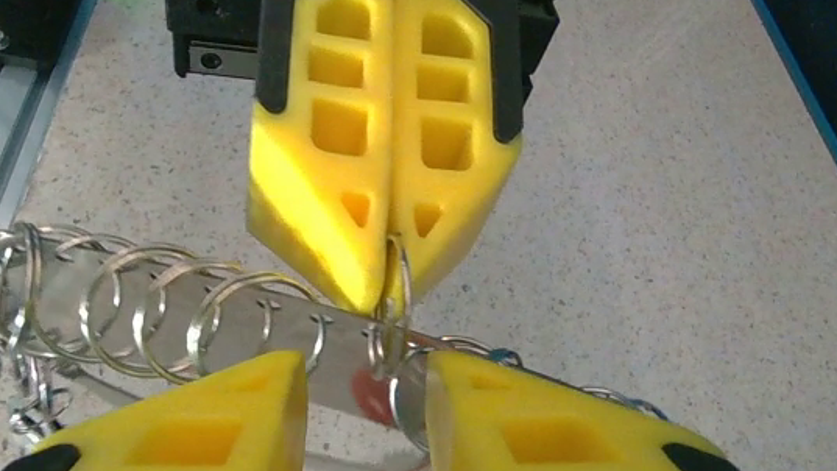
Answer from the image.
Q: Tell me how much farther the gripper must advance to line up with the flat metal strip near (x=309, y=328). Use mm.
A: The flat metal strip near (x=309, y=328) is 14 millimeters ahead.
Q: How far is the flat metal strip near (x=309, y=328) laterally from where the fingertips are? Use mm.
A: 10 millimeters left to line up with the flat metal strip near (x=309, y=328).
